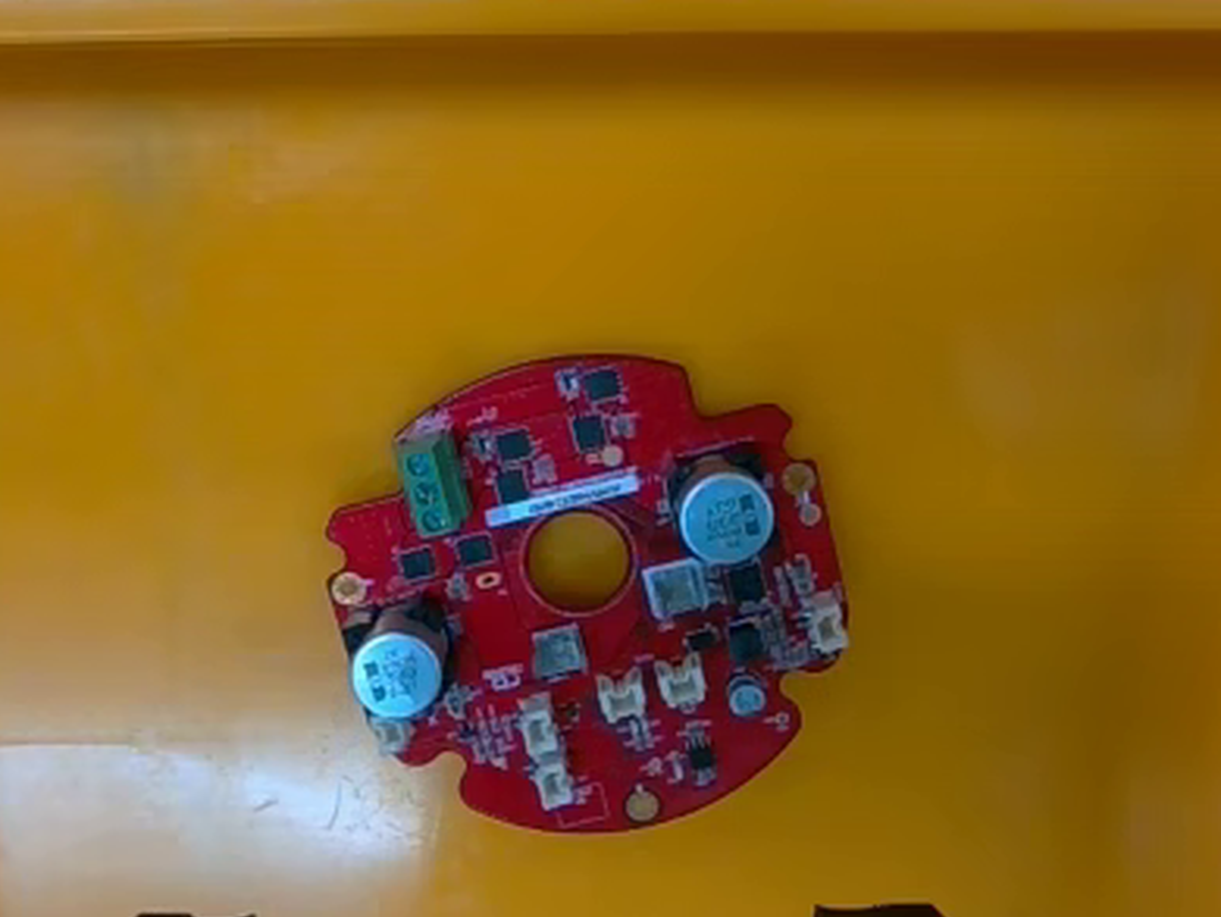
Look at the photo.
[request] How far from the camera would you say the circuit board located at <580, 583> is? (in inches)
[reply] Around 8.9 in.
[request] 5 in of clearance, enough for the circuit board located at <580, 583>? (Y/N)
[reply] Y
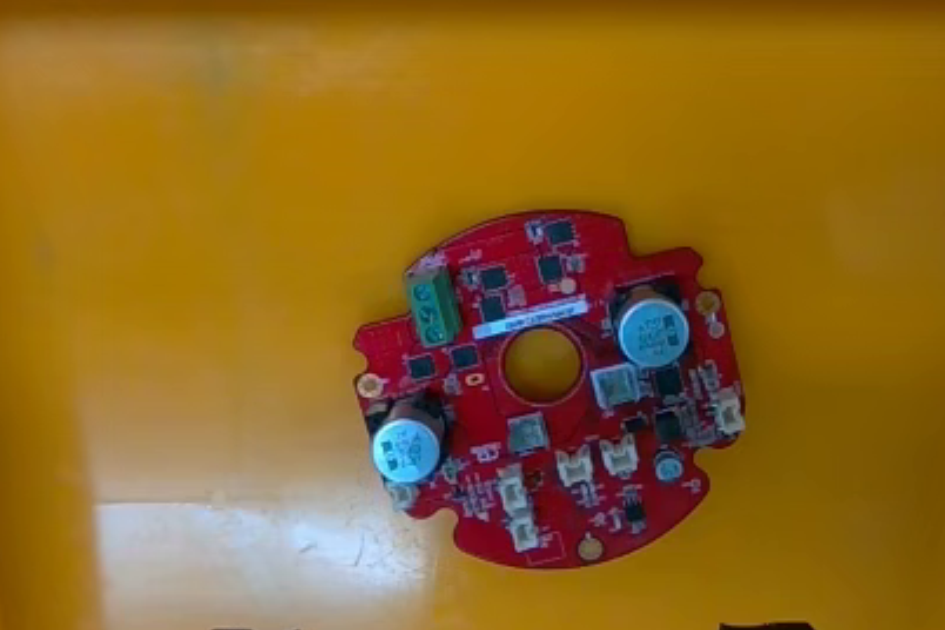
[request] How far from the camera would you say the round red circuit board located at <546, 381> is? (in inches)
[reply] Around 9.0 in.
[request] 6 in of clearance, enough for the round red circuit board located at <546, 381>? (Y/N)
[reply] Y
